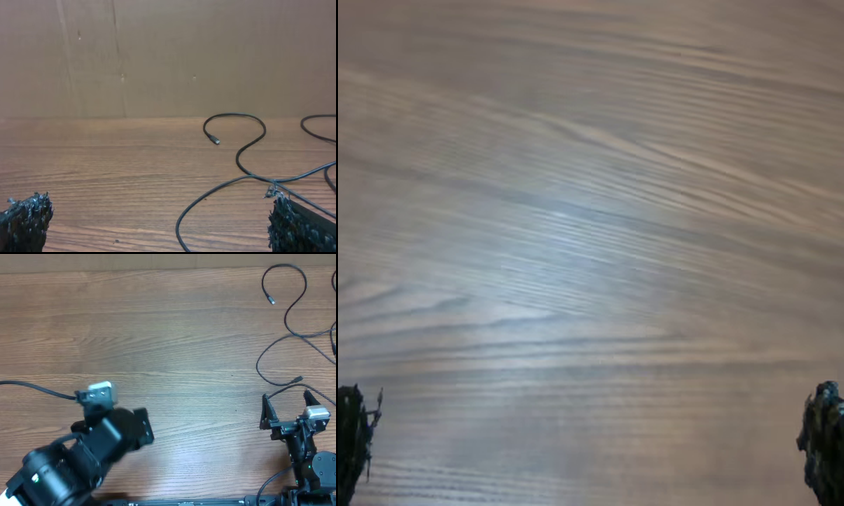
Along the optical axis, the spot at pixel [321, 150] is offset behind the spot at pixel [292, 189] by 9.5 centimeters.
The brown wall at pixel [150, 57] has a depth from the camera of 57.6 centimeters.
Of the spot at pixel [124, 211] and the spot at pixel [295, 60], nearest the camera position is the spot at pixel [124, 211].
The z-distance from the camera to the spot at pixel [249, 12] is 51.5 centimeters.
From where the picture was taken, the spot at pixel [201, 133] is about 54.4 centimeters away.
